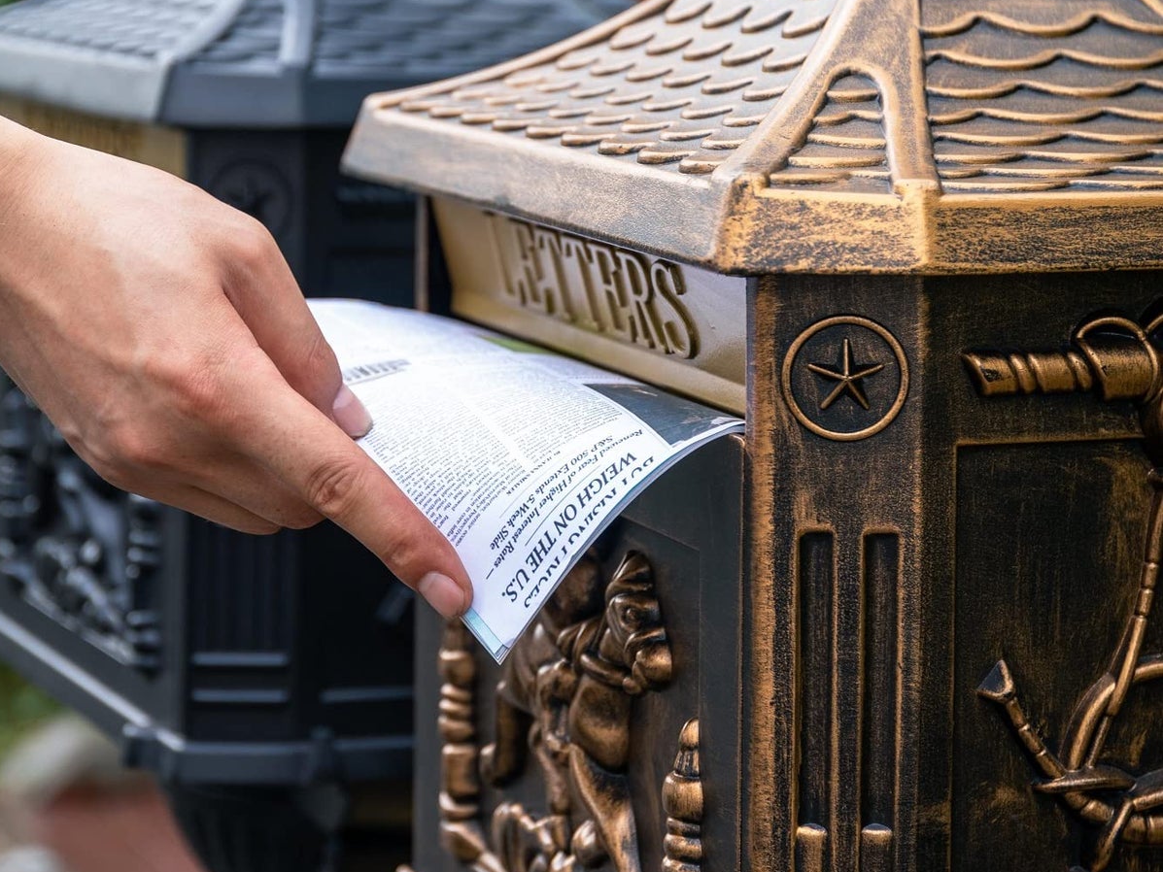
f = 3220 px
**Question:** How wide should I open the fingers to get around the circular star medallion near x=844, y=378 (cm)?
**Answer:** 4.0

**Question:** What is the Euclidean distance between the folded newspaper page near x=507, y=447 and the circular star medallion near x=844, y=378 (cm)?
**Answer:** 14.2

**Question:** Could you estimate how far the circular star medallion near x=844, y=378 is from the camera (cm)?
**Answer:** 102.9

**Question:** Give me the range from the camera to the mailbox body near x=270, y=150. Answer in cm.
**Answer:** 143.5

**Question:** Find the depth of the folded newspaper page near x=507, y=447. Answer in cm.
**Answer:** 112.0

